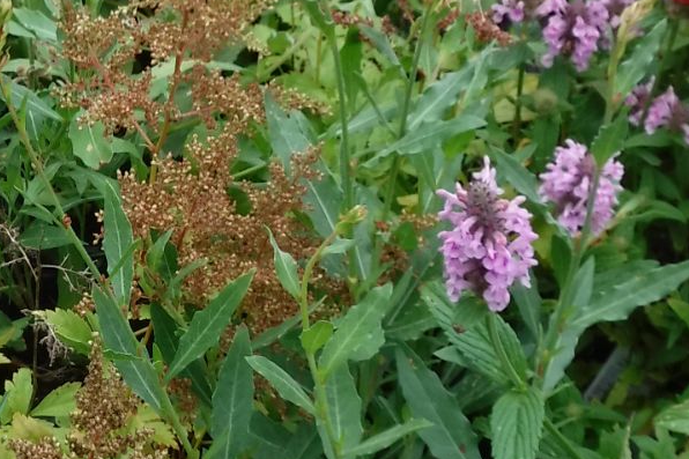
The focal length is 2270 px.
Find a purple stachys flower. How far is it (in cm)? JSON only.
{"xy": [486, 241], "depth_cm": 83.0}
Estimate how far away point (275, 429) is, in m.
0.94
